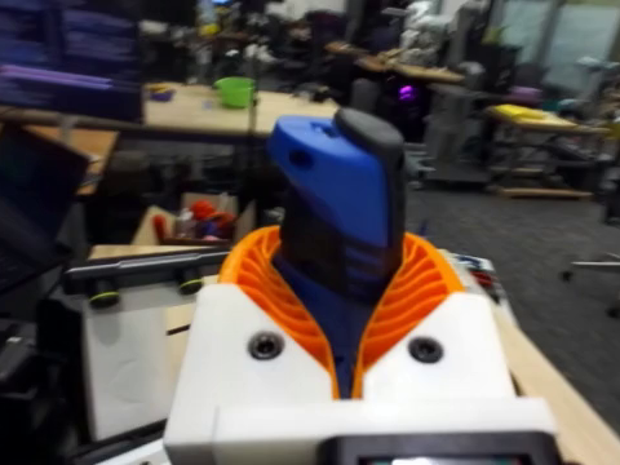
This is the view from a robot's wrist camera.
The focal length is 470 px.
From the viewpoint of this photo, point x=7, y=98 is 137 centimetres away.
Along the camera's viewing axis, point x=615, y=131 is 414 centimetres out.
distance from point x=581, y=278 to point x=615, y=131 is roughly 180 centimetres
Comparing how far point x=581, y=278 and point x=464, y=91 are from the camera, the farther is point x=464, y=91.
